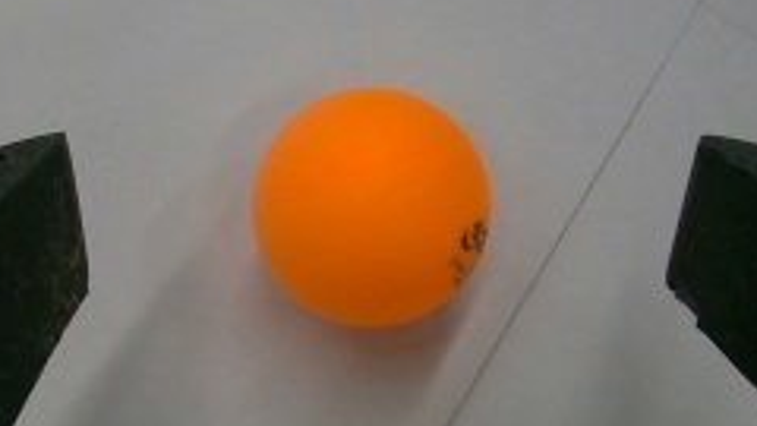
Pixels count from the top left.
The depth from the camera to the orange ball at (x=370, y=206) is 10 cm.
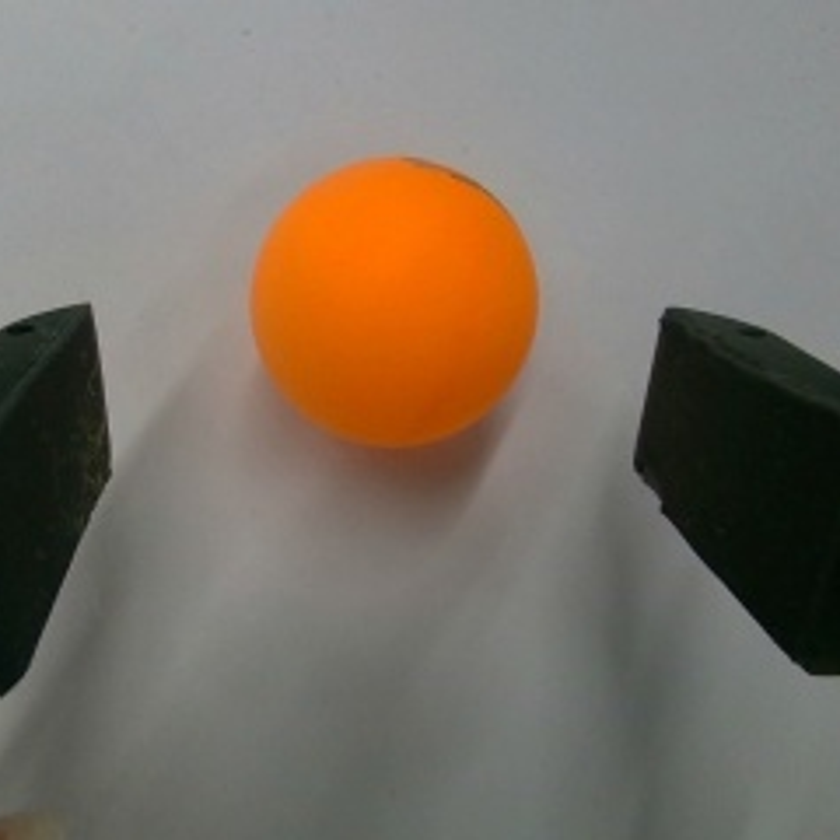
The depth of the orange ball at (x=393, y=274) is 9 cm.
